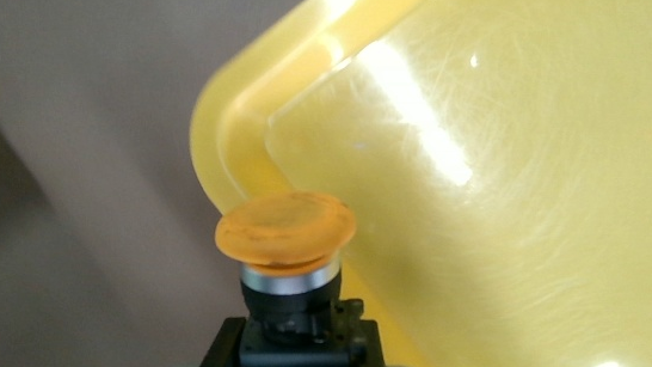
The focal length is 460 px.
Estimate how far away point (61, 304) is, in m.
0.224
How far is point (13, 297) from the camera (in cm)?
22.5
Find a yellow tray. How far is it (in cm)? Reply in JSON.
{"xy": [493, 85], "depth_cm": 20.2}
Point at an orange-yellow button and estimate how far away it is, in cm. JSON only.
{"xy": [284, 234], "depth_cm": 12.8}
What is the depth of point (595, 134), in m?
0.201
